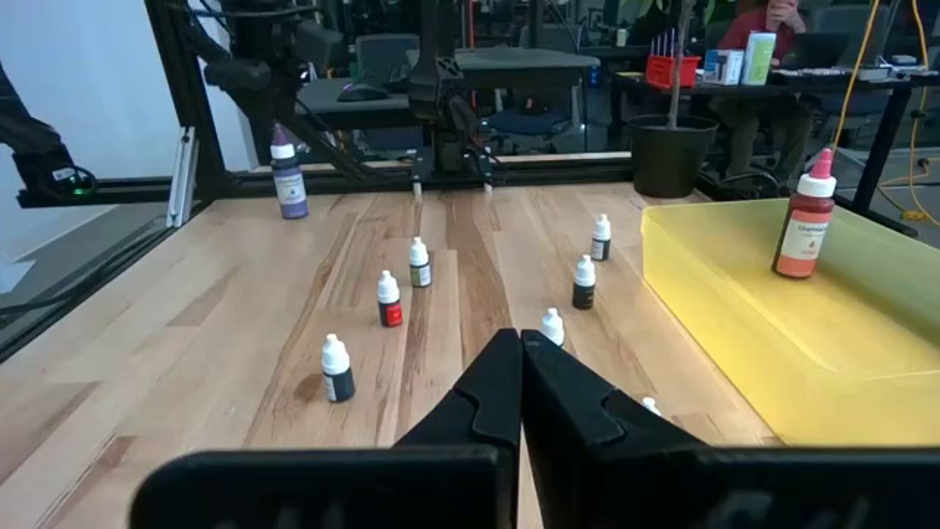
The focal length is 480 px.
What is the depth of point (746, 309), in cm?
29.8
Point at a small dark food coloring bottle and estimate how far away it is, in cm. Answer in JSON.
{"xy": [389, 299], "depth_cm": 39.8}
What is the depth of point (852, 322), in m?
0.39
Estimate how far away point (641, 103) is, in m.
2.40
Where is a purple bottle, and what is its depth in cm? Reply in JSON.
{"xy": [288, 177], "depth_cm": 61.9}
